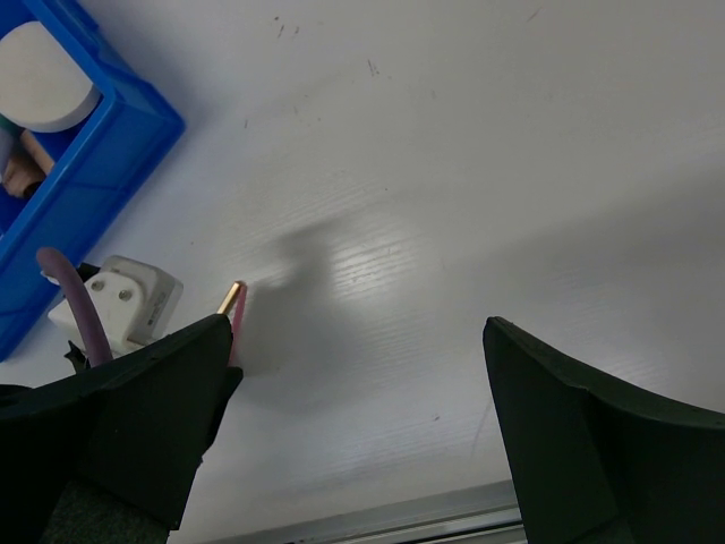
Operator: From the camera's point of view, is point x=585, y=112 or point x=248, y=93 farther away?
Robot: Probably point x=248, y=93.
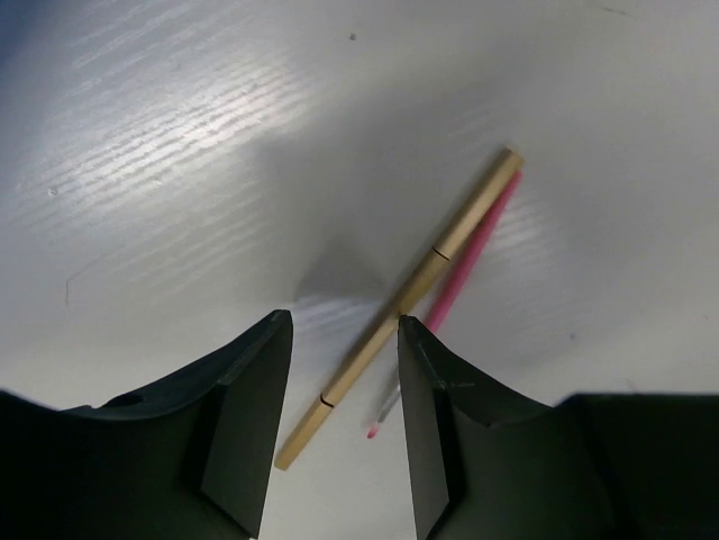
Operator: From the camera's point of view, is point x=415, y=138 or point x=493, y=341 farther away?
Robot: Probably point x=493, y=341.
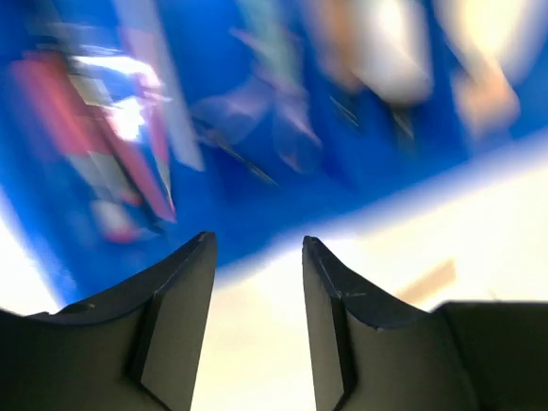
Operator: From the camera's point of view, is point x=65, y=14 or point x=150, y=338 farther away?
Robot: Probably point x=65, y=14.
